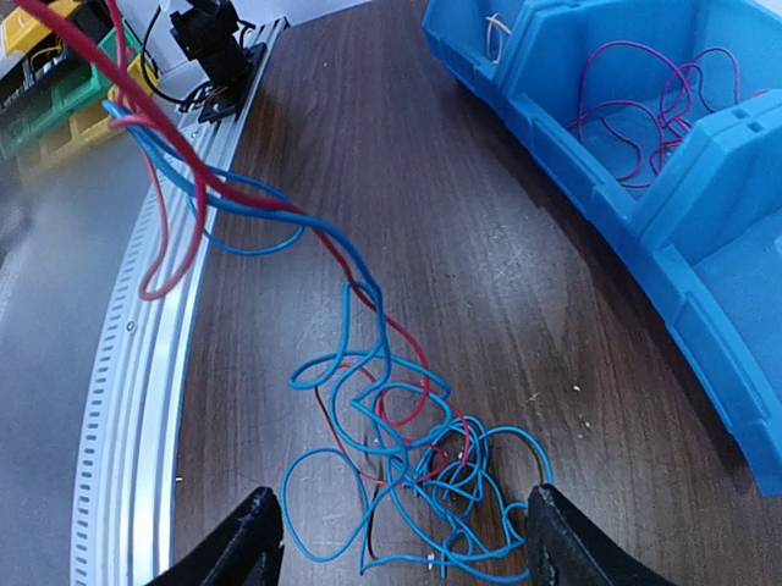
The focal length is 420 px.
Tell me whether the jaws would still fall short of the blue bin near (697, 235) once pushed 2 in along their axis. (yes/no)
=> yes
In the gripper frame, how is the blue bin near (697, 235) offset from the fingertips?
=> right by 16.4 cm, up by 4.0 cm, forward by 12.1 cm
